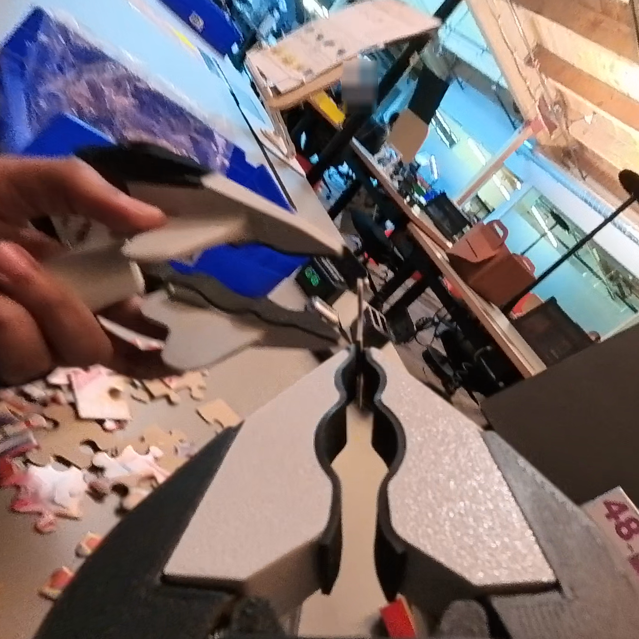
From where this photo was taken, how far away is the spot at <258, 254>? No need to be exact.
51 centimetres
What's the camera's distance to the spot at <173, 293>? No need to be exact.
22 centimetres
what is distance of the spot at <74, 374> to the camera
No need to be exact.
30 centimetres
